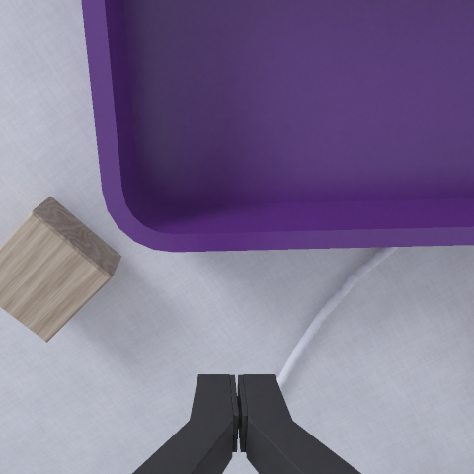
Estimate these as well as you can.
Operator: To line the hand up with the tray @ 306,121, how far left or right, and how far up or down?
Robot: Right by 3.3 centimetres, up by 6.3 centimetres
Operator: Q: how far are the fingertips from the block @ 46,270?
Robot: 9.8 centimetres
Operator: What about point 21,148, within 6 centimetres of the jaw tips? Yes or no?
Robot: No
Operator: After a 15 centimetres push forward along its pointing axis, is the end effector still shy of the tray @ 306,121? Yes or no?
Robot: No
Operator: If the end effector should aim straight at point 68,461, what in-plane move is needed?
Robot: Left by 8.5 centimetres, down by 12.4 centimetres
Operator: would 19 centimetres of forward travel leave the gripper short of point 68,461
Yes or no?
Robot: No
